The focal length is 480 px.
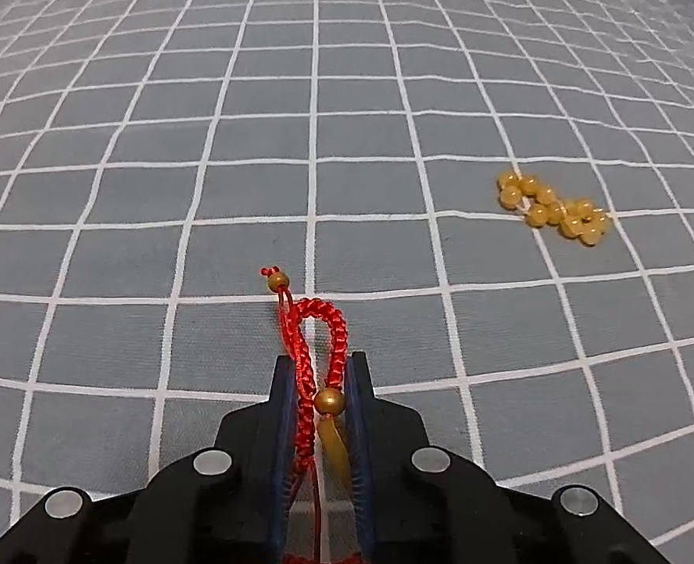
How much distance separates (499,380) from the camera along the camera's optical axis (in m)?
0.158

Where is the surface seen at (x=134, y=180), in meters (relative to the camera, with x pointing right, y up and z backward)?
(-0.096, 0.045, -0.199)

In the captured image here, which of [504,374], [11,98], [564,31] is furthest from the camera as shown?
[564,31]

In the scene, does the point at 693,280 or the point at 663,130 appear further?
the point at 663,130

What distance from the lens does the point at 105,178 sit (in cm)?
19.8

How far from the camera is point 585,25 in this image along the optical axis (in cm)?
35.4

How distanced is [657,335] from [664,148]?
0.494 feet

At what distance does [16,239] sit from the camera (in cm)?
17.4

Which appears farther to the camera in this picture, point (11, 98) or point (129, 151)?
point (11, 98)

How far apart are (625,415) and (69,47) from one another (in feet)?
1.278

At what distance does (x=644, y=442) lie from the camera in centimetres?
14.6

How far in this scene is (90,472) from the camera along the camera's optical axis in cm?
12.8

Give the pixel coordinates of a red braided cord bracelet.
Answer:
[317, 338]

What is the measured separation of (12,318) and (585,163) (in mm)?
280

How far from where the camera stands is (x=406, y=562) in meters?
0.069

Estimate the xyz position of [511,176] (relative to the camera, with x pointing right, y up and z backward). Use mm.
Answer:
(77, 48, -211)

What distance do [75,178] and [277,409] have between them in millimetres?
169

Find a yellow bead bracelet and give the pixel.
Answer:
(552, 207)

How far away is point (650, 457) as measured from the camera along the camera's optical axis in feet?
0.470
